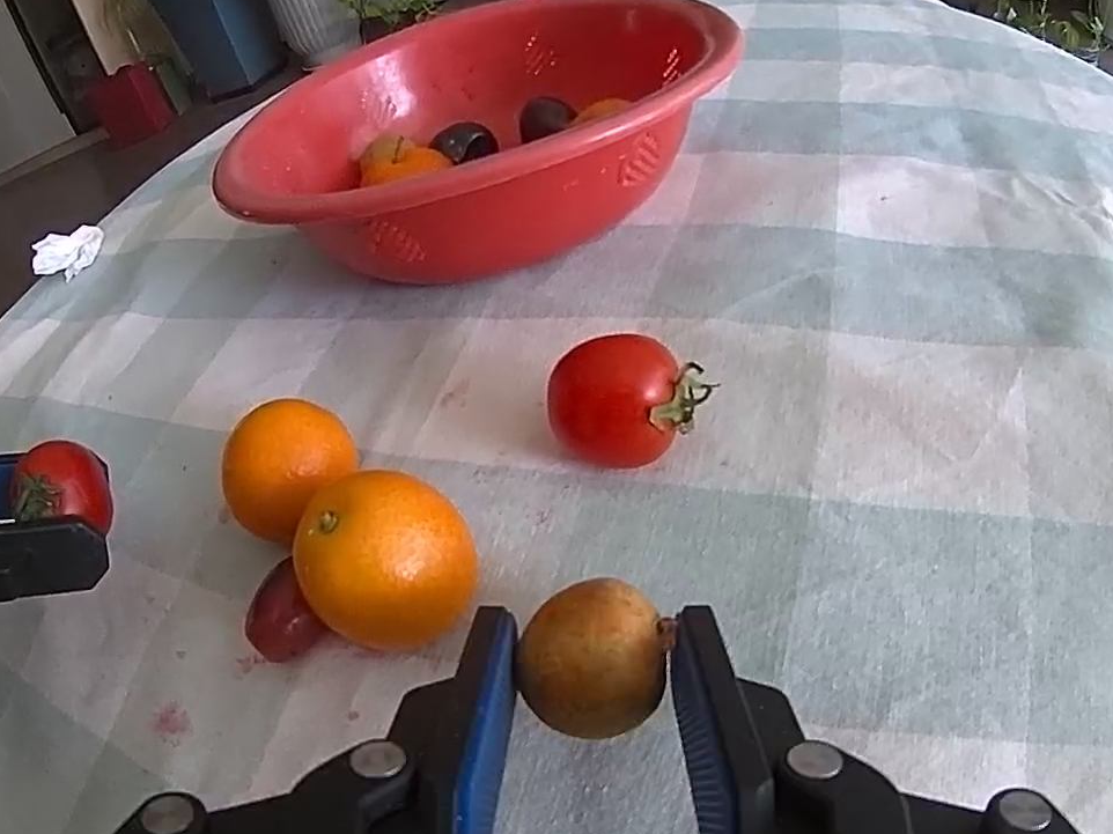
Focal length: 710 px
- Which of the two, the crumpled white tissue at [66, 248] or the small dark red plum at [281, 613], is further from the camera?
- The crumpled white tissue
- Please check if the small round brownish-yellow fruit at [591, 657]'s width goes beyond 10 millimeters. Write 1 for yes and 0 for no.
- 1
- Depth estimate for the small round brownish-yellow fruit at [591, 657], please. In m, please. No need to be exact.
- ~0.11 meters
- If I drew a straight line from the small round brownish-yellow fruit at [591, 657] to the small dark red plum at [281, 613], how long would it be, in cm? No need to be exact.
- ~8 centimeters
